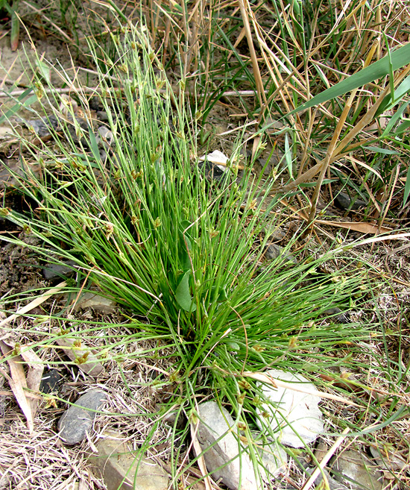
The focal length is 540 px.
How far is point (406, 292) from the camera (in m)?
0.584
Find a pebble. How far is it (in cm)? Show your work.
Location: (224, 448)
Edges: (203, 403), (242, 489)
Apparent span = √((242 - 203)² + (489 - 403)²) = 94 px
Real span ≈ 7.8 cm
Depth = focal length × real span / apparent span = 540 × 7.8 / 94 = 44.8 cm
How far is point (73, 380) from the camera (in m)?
0.482
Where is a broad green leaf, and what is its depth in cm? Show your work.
Location: (185, 294)
Edges: (186, 271), (186, 310)
Apparent span = 310 - 271 = 39 px
Real span ≈ 3.4 cm
Depth = focal length × real span / apparent span = 540 × 3.4 / 39 = 47.1 cm
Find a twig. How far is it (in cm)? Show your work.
Location: (326, 459)
Edges: (304, 489), (348, 427)
Apparent span = √((348 - 304)² + (489 - 427)²) = 76 px
Real span ≈ 6.0 cm
Depth = focal length × real span / apparent span = 540 × 6.0 / 76 = 42.6 cm
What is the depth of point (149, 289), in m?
0.503
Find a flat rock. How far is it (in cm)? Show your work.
Location: (127, 468)
Edges: (92, 454), (168, 486)
Apparent span = √((168 - 92)² + (486 - 454)²) = 82 px
Real span ≈ 6.6 cm
Depth = focal length × real span / apparent span = 540 × 6.6 / 82 = 43.5 cm
